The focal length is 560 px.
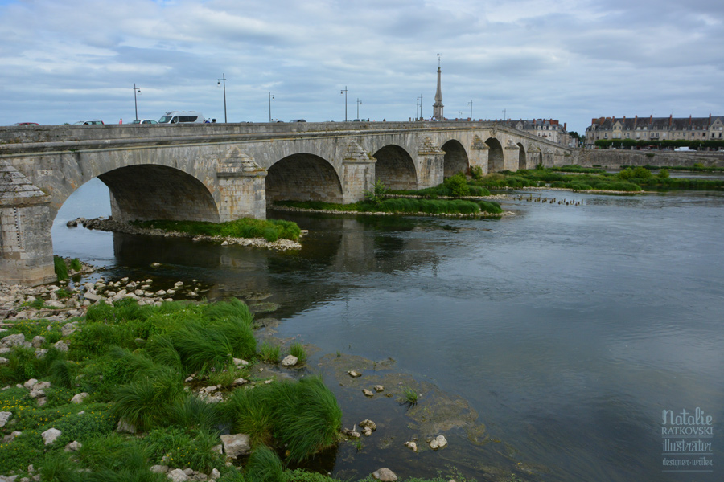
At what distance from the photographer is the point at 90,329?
11594 mm

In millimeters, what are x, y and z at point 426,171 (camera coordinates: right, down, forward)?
(5138, -5521, 44719)

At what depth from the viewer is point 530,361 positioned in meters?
12.3

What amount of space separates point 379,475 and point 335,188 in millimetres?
28319

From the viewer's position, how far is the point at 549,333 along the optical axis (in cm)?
1406

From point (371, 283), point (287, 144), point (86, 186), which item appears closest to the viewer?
point (371, 283)

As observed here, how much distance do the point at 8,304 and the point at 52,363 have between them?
5.42 metres

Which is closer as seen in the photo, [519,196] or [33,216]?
[33,216]

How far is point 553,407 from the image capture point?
10312 mm

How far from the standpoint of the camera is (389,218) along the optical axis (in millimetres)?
33594

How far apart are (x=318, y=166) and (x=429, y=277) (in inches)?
656

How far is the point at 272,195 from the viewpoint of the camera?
37.6 m

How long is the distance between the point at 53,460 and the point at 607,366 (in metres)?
10.5

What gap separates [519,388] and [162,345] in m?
7.15

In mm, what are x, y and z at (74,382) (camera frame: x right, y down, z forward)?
(-4935, 2437, 9672)

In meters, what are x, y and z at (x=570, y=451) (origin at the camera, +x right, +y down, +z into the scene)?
(3.31, 3.34, 8.95)

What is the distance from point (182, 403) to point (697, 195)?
48.4 metres

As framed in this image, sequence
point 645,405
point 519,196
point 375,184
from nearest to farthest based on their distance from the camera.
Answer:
point 645,405
point 375,184
point 519,196

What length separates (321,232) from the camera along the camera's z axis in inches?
1119

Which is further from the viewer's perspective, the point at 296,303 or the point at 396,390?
the point at 296,303

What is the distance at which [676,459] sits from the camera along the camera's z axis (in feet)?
29.0

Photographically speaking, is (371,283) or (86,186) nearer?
(371,283)

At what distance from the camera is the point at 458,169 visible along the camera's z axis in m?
56.8
